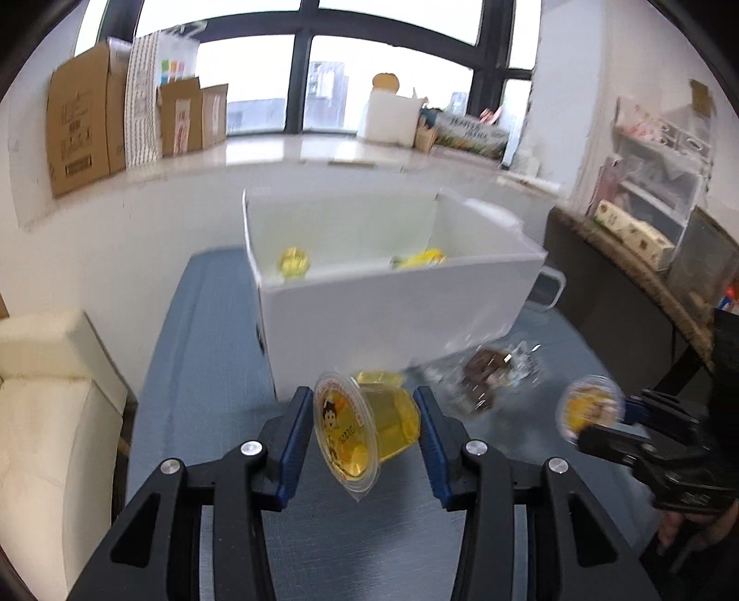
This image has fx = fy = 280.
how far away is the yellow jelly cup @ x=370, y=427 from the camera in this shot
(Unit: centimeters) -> 8.5 cm.
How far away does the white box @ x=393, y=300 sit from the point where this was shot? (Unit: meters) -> 0.199 m.
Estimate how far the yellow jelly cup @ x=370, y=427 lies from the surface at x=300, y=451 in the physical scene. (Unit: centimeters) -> 2.5 cm.
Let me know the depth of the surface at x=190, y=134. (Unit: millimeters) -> 502 mm.
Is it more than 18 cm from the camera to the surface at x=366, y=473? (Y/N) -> N.
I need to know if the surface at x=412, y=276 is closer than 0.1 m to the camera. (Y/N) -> N.
